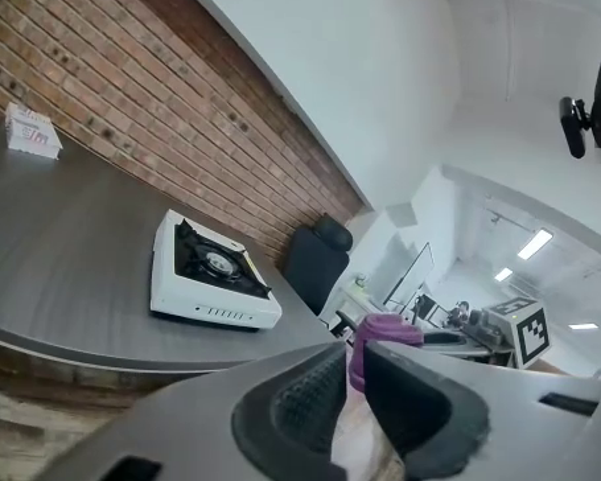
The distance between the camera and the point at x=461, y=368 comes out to 5cm.
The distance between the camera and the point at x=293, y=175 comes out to 116cm.
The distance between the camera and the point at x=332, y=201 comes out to 142cm.
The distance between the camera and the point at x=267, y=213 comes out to 119cm.
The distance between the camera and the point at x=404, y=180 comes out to 148cm.
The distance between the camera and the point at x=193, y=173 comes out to 88cm.
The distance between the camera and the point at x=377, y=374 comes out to 8cm.
